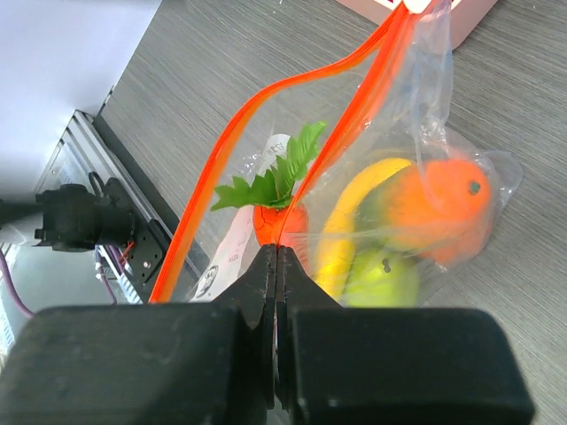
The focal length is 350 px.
1. Tell me the distance between the camera and the point at 84,405. Use centimetres.
Estimated at 2.9 centimeters.
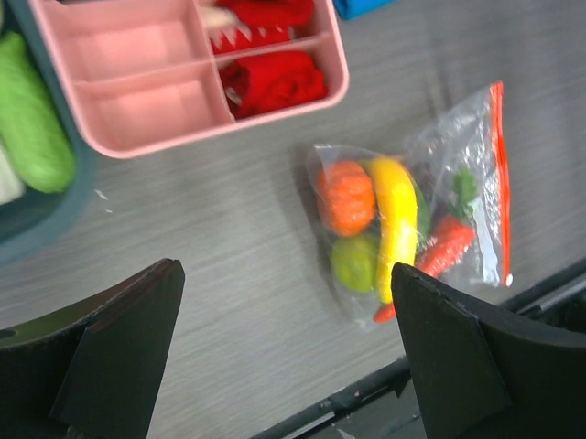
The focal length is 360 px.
2. Tell me the distance between the camera and the point at 437,353. Use centimetres.
Estimated at 10.2 centimeters.
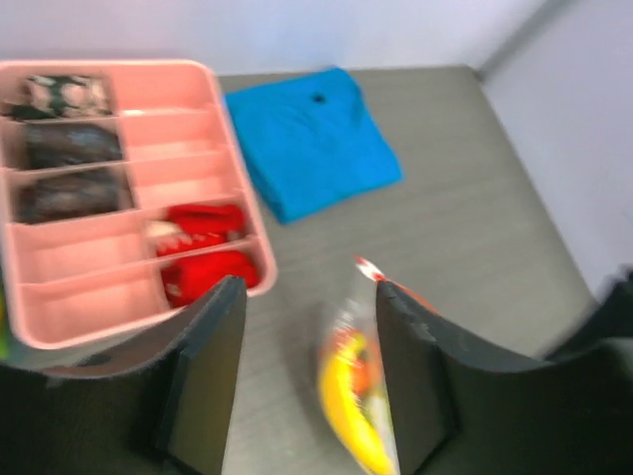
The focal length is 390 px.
3. Tell me the distance between the camera and the point at 583,228. Use centimetres.
Estimated at 74.6 centimeters.
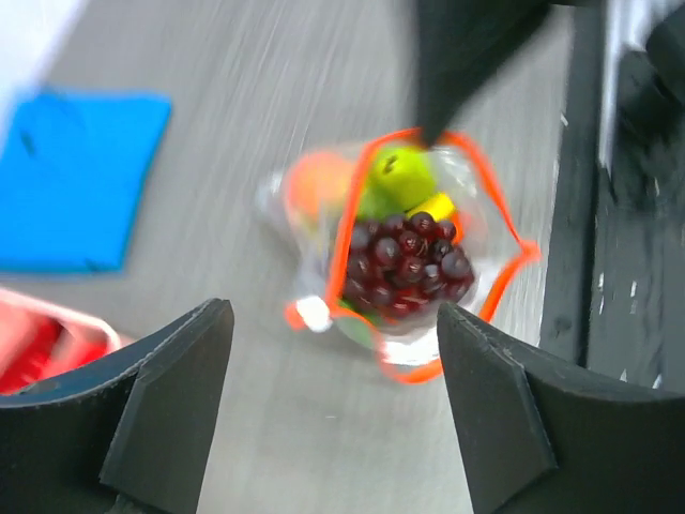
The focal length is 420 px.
4. Tell me the distance between the camera and the point at 245,237. Use centimetres.
Estimated at 46.5 centimeters.
